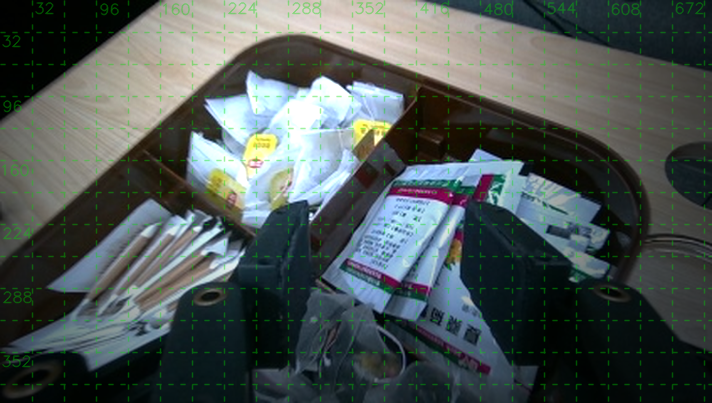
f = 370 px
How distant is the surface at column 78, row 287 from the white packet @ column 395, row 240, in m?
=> Approx. 0.183m.
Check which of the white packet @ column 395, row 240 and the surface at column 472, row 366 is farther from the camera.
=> The white packet @ column 395, row 240.
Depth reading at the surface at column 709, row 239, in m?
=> Approx. 0.196m.
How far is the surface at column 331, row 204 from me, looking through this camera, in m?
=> Approx. 0.193m.
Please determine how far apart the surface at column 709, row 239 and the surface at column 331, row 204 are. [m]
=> Approx. 0.204m.
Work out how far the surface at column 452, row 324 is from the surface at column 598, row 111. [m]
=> Approx. 0.191m.
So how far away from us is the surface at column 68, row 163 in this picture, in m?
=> Approx. 0.321m.
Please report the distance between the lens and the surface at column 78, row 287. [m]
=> Approx. 0.208m.
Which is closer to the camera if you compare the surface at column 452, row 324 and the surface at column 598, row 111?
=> The surface at column 452, row 324.
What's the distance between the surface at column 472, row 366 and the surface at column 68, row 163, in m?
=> Approx. 0.363m.
